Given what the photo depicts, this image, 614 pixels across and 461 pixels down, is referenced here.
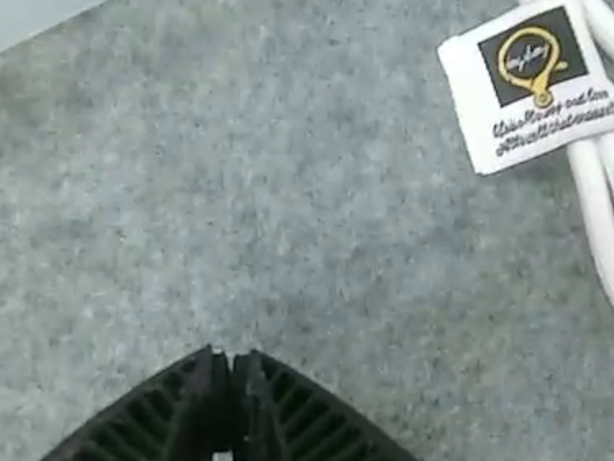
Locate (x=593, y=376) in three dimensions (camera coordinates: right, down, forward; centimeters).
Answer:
(5.8, 3.0, 15.3)

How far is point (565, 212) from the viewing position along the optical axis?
0.523 feet

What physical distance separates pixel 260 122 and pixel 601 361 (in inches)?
3.45

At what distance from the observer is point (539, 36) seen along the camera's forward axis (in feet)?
0.508

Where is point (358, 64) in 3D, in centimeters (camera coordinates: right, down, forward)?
(1.1, -3.6, 16.7)

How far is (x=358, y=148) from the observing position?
16.4 centimetres

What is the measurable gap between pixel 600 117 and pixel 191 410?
9.9 centimetres

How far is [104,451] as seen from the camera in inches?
4.14

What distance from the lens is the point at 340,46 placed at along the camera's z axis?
0.167 meters

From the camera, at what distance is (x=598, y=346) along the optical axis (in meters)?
0.154

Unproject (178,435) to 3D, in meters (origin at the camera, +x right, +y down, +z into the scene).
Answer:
(-0.020, 0.031, 0.111)

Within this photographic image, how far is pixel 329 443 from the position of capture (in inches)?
4.28

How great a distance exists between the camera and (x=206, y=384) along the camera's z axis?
0.123 m

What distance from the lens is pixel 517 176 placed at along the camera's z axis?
16.1 cm
